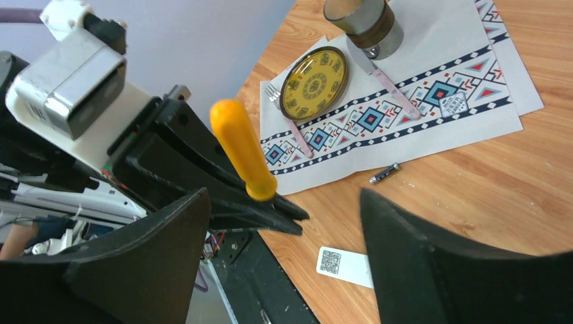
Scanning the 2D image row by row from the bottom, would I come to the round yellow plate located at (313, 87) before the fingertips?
no
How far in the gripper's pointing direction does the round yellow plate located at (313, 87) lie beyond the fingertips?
0.365 m
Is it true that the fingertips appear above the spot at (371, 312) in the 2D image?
yes
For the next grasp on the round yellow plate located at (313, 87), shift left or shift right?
right
